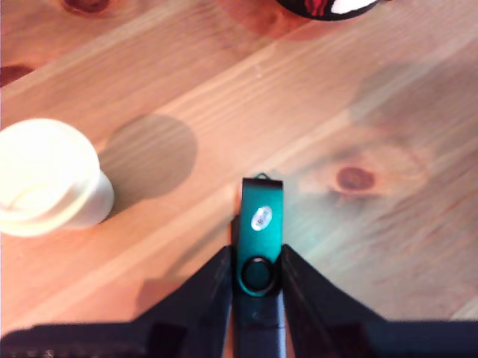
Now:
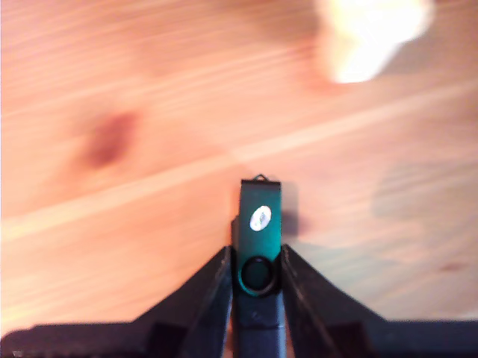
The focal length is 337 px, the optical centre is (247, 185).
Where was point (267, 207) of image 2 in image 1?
moved
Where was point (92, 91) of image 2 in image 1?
out of view
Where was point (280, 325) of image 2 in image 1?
moved
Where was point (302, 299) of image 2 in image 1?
on the gripper
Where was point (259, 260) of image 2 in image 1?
moved
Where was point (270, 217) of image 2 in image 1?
moved
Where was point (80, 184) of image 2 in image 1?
out of view
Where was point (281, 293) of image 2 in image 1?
moved
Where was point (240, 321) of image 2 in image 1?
moved
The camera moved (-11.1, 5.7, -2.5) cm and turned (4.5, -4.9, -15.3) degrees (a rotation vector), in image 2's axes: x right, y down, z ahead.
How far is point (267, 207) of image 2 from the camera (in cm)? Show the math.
Same point in image 1: it moved, so can't triangulate
Estimated depth ≈ 13.2 cm
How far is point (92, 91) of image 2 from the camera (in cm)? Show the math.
Same point in image 1: out of view, so can't triangulate
Estimated depth ≈ 17.1 cm
